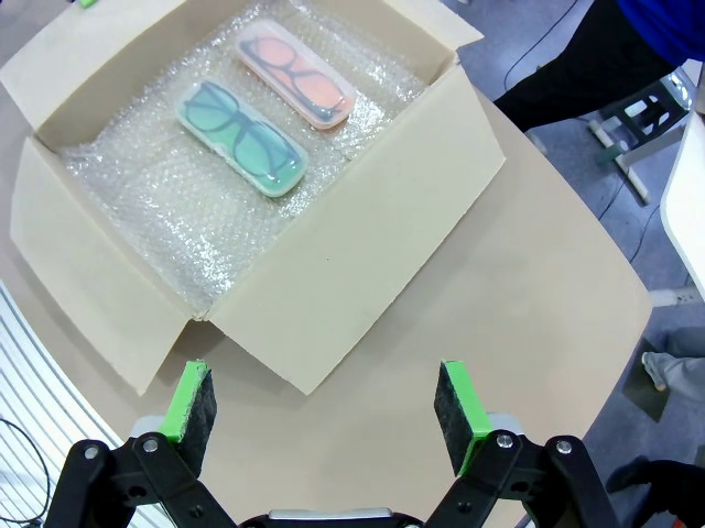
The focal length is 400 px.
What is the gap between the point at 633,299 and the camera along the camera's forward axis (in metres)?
0.48

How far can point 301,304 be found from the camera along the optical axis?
0.33m

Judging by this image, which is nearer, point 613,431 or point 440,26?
point 440,26

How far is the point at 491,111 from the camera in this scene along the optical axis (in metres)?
0.47

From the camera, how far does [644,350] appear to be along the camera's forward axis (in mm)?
1495

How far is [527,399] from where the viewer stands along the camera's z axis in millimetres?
427

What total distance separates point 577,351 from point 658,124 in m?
1.97

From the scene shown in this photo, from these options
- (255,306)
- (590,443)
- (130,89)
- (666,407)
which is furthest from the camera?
(666,407)

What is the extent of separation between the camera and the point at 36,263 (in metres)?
0.31

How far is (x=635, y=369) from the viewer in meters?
1.47

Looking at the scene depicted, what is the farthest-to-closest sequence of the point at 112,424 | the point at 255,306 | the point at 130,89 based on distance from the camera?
1. the point at 130,89
2. the point at 112,424
3. the point at 255,306

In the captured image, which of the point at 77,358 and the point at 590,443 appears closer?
the point at 77,358

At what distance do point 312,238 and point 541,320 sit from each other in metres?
0.30

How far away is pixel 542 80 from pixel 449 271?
797mm

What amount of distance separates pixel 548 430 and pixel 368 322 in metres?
0.28

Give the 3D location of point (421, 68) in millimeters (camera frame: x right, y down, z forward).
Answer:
(75, -225, 398)

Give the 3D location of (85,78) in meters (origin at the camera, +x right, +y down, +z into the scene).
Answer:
(-0.277, -0.201, 0.311)

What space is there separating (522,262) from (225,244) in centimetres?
33.7

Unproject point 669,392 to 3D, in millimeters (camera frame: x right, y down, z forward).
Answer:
(1602, 608, 1498)

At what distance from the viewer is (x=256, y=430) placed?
37.4cm

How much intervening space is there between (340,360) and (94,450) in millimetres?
288

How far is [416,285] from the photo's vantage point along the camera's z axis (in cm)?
42.2

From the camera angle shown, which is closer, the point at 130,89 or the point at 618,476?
the point at 130,89
